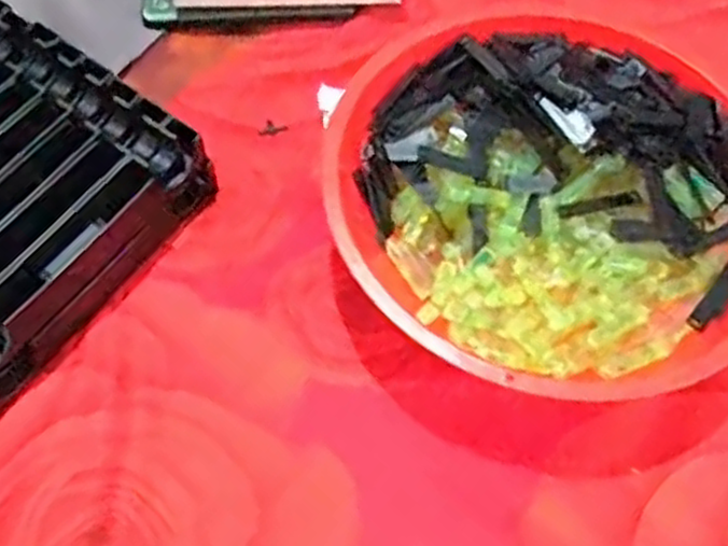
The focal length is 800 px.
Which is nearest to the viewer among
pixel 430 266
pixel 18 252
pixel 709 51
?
pixel 18 252

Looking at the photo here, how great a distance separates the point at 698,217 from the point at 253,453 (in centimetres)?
27.7

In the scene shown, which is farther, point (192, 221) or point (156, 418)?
point (192, 221)

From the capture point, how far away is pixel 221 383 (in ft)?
1.501

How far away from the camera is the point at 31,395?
0.453 metres

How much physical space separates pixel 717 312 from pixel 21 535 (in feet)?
1.268

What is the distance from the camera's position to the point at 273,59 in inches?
22.47

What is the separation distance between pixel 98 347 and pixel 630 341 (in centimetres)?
30.0

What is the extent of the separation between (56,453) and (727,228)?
39.0 cm

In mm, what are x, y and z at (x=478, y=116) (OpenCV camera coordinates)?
(68, -93, 477)

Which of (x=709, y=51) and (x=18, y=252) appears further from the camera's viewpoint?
(x=709, y=51)

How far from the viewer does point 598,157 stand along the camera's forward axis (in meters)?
0.467

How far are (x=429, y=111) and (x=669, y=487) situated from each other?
0.246 m

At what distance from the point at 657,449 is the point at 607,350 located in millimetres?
63

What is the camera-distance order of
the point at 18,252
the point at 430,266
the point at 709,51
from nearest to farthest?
1. the point at 18,252
2. the point at 430,266
3. the point at 709,51

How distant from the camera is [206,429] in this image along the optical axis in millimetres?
445

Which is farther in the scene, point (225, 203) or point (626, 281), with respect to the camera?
point (225, 203)

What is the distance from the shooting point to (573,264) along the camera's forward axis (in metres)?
0.471

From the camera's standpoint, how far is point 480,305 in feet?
1.492

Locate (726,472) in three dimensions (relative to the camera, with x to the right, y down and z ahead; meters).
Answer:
(0.192, 0.105, 0.449)

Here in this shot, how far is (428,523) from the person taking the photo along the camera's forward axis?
0.426m

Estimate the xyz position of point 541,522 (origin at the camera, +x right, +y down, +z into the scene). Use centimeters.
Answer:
(8.9, 12.6, 42.1)

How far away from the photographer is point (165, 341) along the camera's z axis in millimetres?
467
